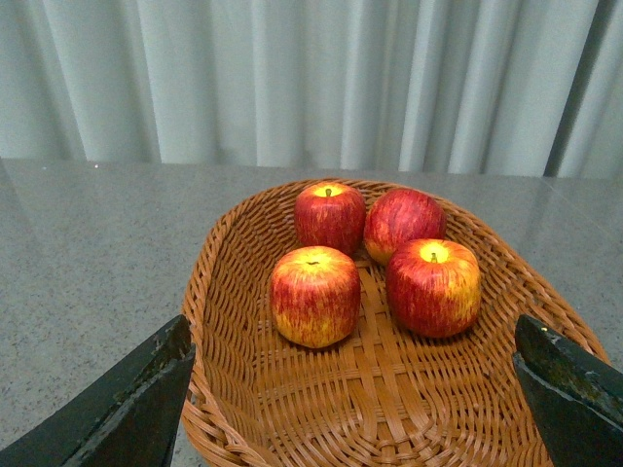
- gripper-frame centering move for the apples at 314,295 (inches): 0.3 to the left; 3.4 down
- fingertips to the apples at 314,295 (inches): 5.9
